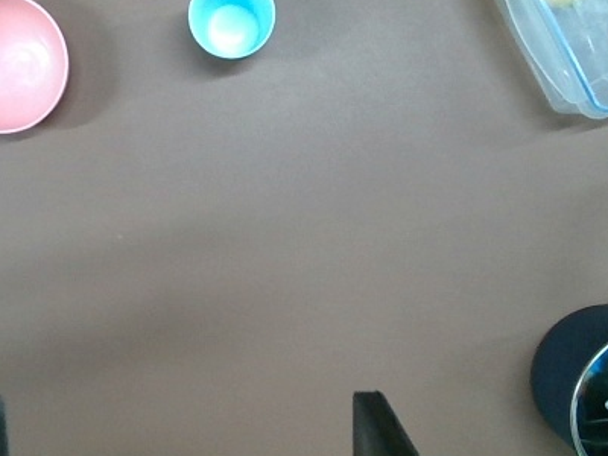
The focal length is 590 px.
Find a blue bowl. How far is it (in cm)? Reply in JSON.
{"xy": [233, 8], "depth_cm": 58.8}
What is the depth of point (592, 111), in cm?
53.9
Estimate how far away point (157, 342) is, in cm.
62.9
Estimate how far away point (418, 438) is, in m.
0.627
